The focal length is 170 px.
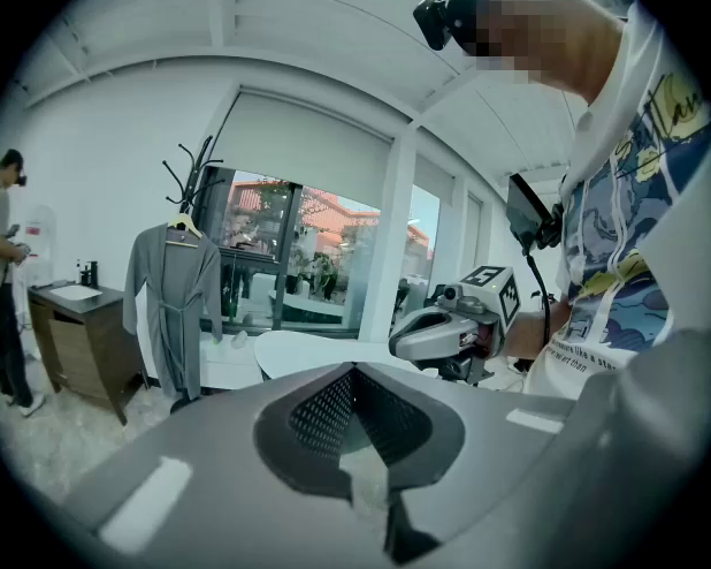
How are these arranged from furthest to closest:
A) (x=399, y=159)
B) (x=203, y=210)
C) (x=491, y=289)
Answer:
(x=399, y=159), (x=203, y=210), (x=491, y=289)

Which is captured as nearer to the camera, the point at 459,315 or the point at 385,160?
the point at 459,315

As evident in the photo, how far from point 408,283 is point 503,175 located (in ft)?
6.291

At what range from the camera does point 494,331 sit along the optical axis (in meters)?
0.186

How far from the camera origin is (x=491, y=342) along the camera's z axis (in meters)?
0.189

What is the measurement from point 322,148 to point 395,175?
0.654 m

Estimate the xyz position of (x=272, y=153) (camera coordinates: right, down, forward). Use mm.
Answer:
(-632, -989, 1051)

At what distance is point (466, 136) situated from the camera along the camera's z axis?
1240 millimetres

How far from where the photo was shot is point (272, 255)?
130.1 cm

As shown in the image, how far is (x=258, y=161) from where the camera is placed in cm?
102.8

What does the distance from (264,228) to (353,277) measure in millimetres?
923

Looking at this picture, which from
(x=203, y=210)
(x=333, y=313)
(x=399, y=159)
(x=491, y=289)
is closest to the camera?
(x=491, y=289)

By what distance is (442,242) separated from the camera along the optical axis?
1.900 metres

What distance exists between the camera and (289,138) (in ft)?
3.509

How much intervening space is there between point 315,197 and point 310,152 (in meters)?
0.371

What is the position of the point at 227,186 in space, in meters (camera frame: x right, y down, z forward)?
(-1.019, -0.779, 1.079)

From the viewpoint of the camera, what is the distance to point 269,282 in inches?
54.58

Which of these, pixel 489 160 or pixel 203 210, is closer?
pixel 203 210

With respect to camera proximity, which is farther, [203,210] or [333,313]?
[333,313]

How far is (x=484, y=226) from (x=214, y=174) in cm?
305.0

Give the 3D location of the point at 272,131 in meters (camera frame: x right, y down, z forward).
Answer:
(-0.650, -1.187, 1.007)

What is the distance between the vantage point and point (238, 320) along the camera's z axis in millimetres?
1331
